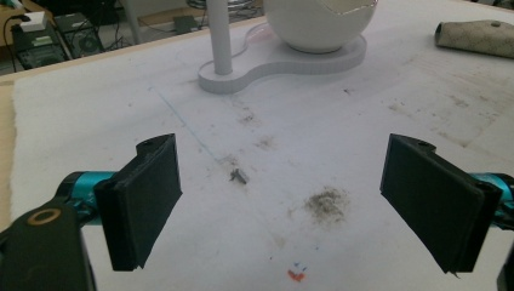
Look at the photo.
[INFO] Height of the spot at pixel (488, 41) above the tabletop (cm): 2
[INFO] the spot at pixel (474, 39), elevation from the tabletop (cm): 2
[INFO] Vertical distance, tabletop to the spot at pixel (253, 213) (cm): 0
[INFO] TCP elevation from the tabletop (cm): 7
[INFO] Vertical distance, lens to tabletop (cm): 15
